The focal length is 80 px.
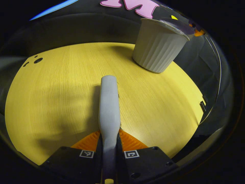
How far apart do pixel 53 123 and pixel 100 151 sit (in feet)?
0.449

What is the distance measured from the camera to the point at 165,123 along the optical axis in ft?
0.645

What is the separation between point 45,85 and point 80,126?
0.174 m

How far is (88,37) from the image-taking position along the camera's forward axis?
0.311 metres

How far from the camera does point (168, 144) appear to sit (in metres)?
0.160

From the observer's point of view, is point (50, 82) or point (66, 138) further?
point (50, 82)

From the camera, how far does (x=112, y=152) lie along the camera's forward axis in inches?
3.35

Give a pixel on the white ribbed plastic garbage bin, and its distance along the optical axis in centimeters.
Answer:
(157, 46), 20.6 centimeters

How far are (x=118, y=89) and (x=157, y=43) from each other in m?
0.210

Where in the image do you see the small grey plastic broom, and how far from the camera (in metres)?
(109, 102), 0.130 metres

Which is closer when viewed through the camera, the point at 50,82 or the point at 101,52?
the point at 50,82

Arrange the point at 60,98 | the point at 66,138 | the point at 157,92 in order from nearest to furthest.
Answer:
the point at 66,138 < the point at 60,98 < the point at 157,92

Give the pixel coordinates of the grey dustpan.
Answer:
(180, 24)

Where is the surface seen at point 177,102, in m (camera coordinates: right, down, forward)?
(0.209, 0.042, 0.256)

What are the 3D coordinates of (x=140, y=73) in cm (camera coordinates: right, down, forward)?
(6.7, -7.5, 29.2)

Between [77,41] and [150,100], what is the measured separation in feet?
1.523

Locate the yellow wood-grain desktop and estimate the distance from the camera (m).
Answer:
(56, 89), 0.166 m

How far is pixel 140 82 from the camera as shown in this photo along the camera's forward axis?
264 millimetres

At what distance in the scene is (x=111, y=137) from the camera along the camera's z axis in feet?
0.337

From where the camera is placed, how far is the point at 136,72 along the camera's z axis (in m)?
0.291

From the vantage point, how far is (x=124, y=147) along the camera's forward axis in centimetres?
8.2
